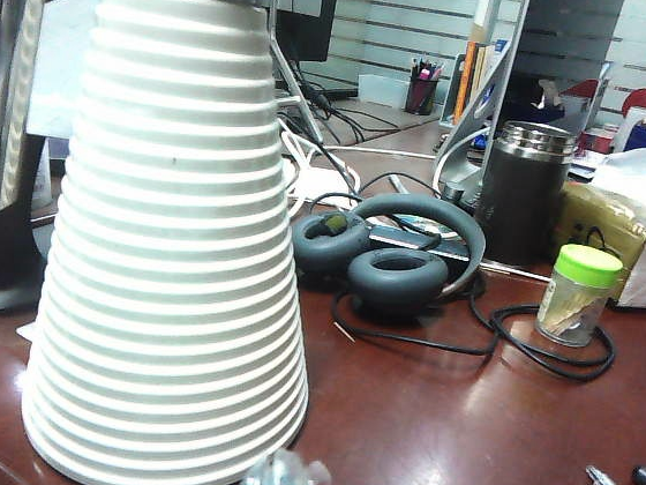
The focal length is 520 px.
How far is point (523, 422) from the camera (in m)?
0.365
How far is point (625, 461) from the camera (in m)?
0.342
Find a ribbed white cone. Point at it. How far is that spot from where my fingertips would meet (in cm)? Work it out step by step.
Where the fingertips would meet: at (267, 484), depth ≈ 9.5 cm
Ribbed white cone: at (170, 262), depth ≈ 23.7 cm
Ahead = object depth - fingertip depth = 23.7 - 9.5 = 14.2 cm
Right of the fingertips ≈ -5.8 cm
Down from the fingertips ≈ -4.3 cm
Distance = sqrt(ahead^2 + right^2 + down^2) = sqrt(14.2^2 + (-5.8)^2 + (-4.3)^2) = 15.9 cm
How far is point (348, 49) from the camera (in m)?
1.666
